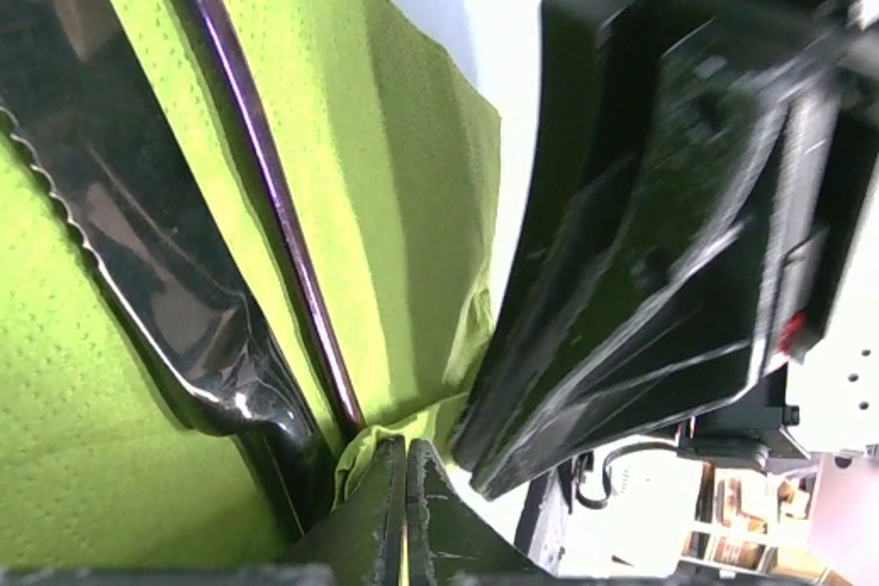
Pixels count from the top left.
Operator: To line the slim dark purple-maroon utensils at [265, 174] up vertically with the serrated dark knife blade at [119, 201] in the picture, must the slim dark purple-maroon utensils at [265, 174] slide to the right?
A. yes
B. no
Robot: B. no
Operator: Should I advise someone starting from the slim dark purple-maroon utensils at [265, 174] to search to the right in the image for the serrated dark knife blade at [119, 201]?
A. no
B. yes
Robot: A. no
